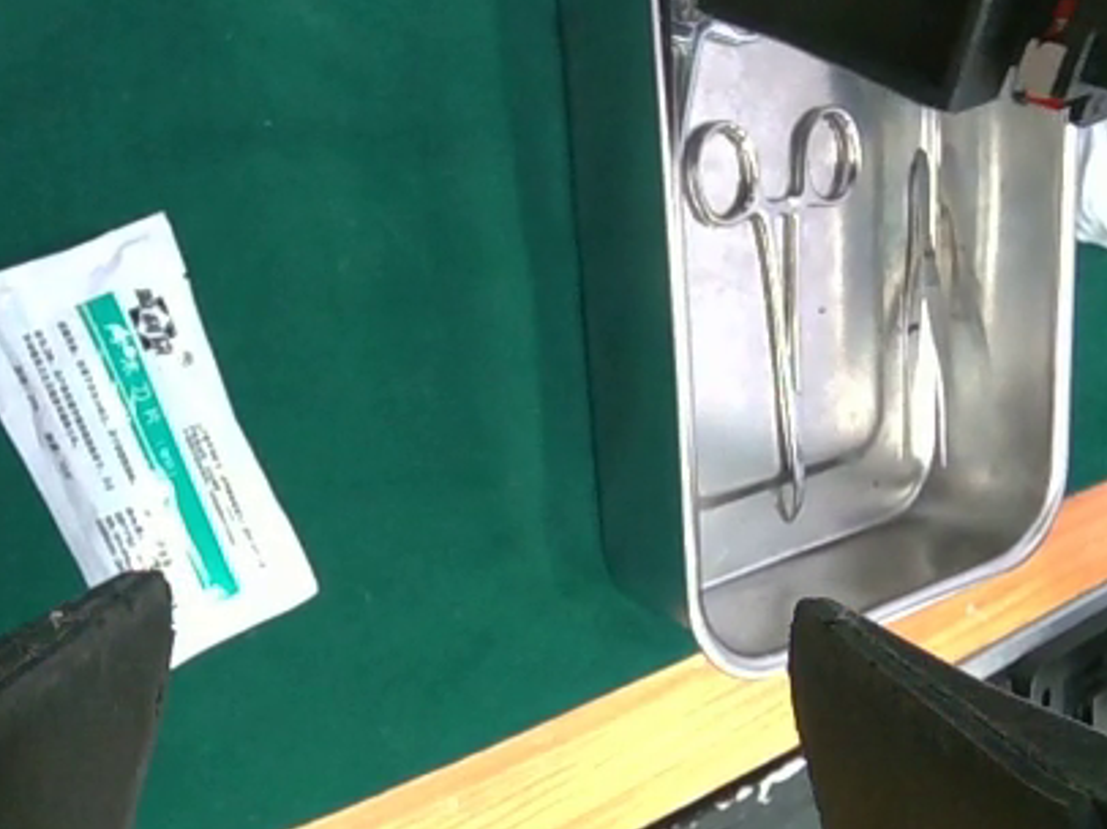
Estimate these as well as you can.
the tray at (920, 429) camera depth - 36 centimetres
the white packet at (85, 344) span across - 4 centimetres
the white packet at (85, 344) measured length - 9 centimetres
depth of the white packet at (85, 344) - 22 centimetres
